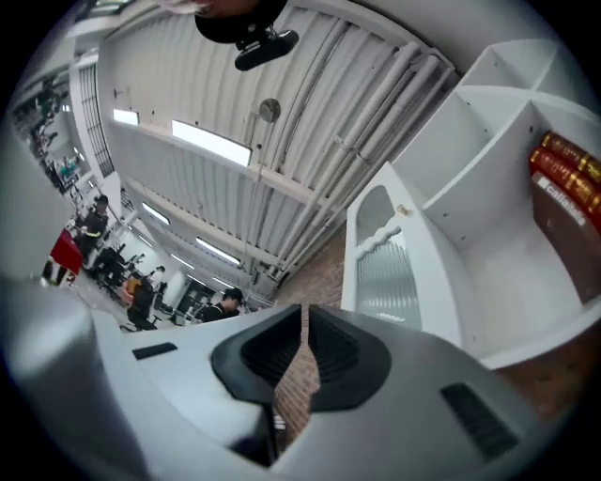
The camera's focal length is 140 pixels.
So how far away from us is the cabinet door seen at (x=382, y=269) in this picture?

That's 0.33 meters.

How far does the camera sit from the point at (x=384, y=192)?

Looks like 0.48 meters.

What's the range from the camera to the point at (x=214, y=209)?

2.63 meters.

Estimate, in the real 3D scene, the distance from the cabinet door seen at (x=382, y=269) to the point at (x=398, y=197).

Close to 0.21 meters.

